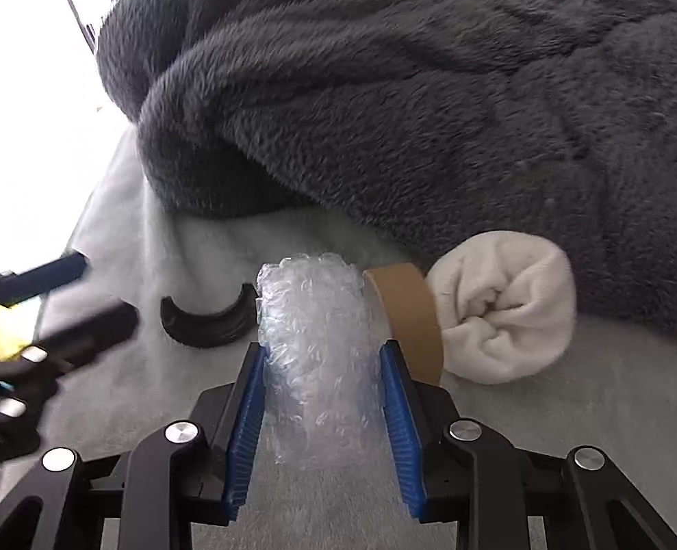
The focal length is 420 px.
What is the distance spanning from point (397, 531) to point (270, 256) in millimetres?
168

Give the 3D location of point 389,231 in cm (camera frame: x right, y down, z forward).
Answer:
(2.4, -2.0, 19.6)

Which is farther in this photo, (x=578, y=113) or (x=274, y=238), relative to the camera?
(x=274, y=238)

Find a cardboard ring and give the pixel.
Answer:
(410, 323)

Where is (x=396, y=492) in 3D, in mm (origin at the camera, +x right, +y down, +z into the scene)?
(23, 86, 149)

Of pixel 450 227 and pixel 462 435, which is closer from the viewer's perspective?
pixel 462 435

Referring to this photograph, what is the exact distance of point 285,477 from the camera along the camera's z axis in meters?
0.159

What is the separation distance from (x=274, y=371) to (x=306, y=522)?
2.91 inches

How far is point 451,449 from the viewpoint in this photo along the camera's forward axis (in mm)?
76

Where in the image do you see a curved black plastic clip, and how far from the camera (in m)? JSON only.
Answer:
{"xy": [206, 326], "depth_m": 0.212}

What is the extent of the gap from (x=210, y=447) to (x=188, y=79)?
179 millimetres

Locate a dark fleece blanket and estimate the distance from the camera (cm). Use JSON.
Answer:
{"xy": [530, 90], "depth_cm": 18.5}

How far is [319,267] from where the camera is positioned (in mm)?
140

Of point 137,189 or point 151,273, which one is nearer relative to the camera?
point 151,273

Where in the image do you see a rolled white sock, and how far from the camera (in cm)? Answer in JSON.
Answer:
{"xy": [506, 316], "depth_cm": 15.0}

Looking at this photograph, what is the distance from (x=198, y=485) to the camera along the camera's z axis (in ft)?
0.219

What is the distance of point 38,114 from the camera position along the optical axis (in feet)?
4.398

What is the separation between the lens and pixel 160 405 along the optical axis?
0.187 metres

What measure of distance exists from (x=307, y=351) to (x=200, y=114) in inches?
5.46

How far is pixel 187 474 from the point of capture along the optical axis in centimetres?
6.9

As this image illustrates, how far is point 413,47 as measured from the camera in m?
0.187
